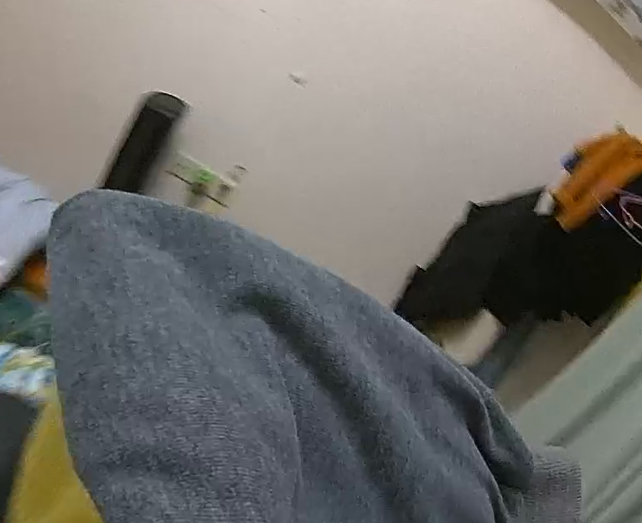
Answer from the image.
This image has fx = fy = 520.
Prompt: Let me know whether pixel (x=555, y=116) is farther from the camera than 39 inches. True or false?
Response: true

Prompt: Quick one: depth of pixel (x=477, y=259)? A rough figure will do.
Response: 1.64 meters

